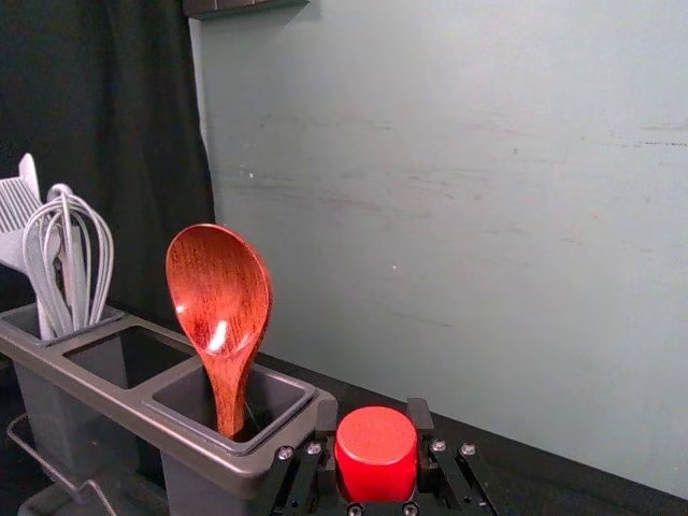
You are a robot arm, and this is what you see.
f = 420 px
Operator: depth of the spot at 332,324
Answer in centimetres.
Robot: 86.7 cm
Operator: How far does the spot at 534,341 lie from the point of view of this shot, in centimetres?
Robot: 67.2 cm
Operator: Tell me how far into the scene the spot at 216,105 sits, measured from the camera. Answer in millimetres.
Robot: 856 mm
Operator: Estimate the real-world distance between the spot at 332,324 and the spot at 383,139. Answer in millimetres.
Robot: 381 mm
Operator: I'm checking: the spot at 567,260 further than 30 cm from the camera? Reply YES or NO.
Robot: YES
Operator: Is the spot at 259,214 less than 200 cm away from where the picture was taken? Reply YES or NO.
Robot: YES
